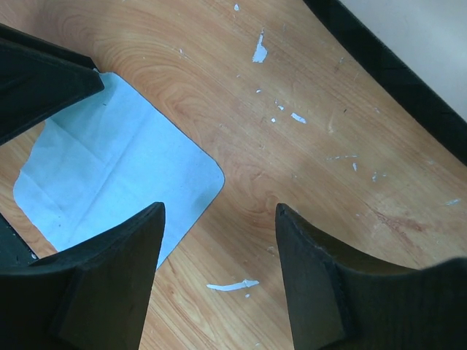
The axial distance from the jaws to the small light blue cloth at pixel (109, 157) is 0.05 m.
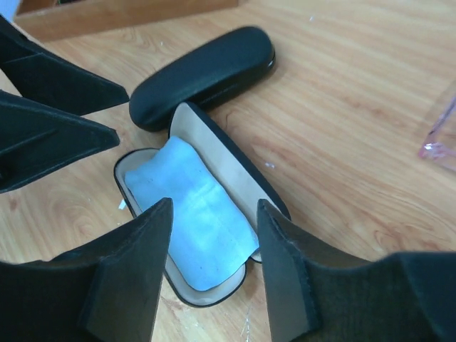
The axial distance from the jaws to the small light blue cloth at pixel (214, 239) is 0.02 m.
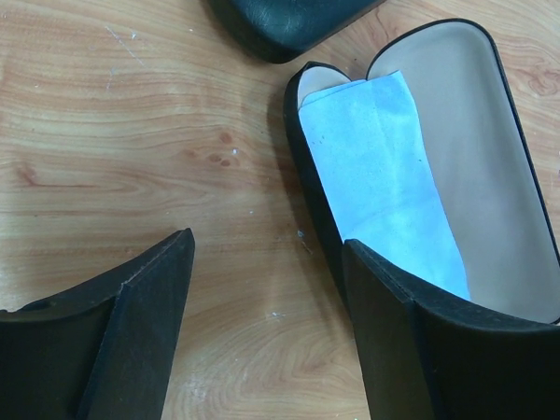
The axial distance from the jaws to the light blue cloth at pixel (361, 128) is 0.06 m.
